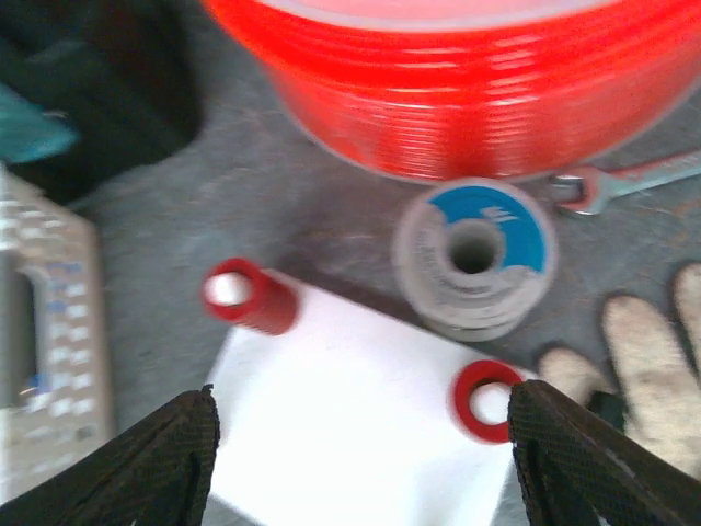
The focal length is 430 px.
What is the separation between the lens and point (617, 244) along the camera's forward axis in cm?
21.9

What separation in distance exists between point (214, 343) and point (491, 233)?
17.5cm

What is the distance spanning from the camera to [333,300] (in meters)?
0.23

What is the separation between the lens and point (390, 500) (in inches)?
7.86

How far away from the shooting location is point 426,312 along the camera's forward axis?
0.17 m

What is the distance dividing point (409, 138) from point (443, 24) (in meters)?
0.07

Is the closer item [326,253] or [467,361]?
[467,361]

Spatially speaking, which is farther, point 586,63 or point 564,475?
point 586,63

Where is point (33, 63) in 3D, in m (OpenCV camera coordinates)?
(-0.147, -0.093, 0.197)

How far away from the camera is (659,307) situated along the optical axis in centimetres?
20.7

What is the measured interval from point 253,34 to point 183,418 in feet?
0.57

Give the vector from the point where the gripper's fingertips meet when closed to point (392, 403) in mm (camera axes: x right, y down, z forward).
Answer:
(22, 38, 116)

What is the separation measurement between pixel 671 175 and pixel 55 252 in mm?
353

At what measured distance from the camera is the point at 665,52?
0.554 feet

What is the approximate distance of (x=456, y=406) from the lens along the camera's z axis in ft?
0.52

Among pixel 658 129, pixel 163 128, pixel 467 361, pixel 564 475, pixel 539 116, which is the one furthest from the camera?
pixel 163 128

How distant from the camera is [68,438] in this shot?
0.23 m

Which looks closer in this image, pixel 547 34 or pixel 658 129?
pixel 547 34

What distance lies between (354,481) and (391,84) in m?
0.18

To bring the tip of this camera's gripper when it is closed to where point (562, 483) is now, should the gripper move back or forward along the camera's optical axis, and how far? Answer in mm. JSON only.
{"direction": "back", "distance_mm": 17}

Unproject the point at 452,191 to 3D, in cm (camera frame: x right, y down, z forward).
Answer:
(4.6, -3.0, 18.5)

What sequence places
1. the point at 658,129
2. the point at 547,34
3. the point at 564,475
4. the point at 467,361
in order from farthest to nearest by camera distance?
the point at 658,129 → the point at 467,361 → the point at 547,34 → the point at 564,475

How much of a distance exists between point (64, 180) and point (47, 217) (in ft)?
0.14

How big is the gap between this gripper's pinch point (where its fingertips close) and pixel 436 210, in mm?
111

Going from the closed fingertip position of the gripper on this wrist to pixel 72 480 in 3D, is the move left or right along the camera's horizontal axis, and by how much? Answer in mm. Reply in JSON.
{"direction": "left", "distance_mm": 41}

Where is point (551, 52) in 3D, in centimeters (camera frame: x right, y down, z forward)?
(7.5, -7.6, 15.4)

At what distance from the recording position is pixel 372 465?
0.675 ft
